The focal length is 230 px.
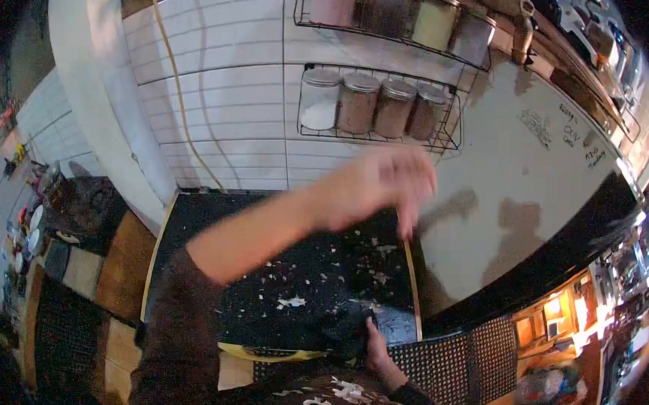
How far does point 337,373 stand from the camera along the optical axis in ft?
1.709

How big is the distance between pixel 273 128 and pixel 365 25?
42.5 cm

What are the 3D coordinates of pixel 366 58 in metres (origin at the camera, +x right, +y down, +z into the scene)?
(0.111, -0.383, 0.519)

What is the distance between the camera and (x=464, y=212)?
62.2 centimetres

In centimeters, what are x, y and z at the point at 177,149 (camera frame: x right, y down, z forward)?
(-55.7, -20.1, 72.9)

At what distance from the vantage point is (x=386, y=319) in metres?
0.611

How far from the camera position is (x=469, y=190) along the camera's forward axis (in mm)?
599

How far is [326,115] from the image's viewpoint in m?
0.551

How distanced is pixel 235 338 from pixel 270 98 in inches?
27.68

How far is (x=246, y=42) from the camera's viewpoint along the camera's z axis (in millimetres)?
467

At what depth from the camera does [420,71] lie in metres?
0.536

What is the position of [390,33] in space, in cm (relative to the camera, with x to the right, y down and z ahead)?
(14.3, -36.7, 38.6)

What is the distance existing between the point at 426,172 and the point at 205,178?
0.870 metres

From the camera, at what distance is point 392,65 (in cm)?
53.1

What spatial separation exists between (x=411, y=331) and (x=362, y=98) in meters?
0.670

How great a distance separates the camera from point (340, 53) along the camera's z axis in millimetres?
508
